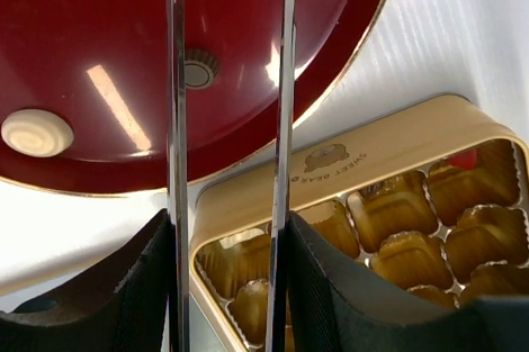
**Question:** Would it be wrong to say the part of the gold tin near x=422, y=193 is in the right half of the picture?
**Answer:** No

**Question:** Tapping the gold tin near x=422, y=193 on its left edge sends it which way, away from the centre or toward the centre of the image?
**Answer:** Away from the centre

